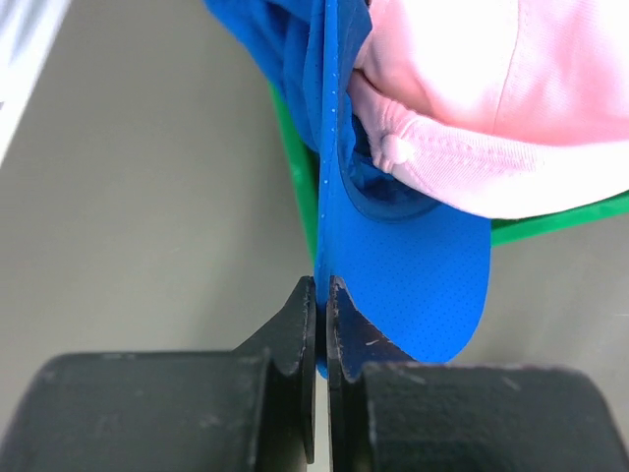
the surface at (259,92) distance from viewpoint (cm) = 28
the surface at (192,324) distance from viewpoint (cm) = 30
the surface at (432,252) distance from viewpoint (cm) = 22
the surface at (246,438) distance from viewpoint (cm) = 3
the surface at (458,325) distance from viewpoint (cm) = 21
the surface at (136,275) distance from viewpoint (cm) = 29
